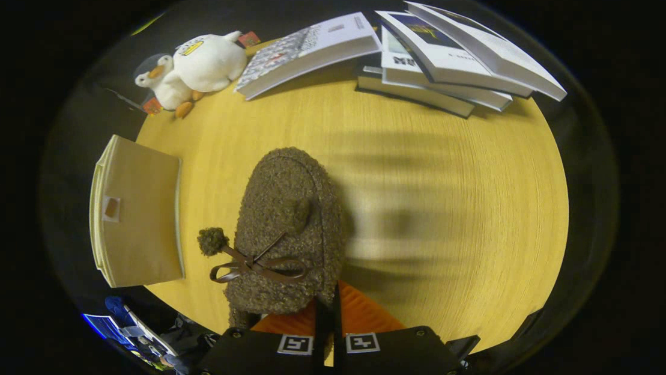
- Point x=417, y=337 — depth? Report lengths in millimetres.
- It's 53 millimetres away.
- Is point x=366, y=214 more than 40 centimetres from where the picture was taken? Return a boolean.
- False
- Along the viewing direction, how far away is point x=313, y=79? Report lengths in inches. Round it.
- About 11 inches from the camera.
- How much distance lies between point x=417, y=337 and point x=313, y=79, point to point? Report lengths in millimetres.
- Straight line: 364 millimetres.
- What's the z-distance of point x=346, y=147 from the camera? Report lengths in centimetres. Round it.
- Close to 24 centimetres.
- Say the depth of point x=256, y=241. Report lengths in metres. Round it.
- The camera is 0.12 metres from point x=256, y=241.
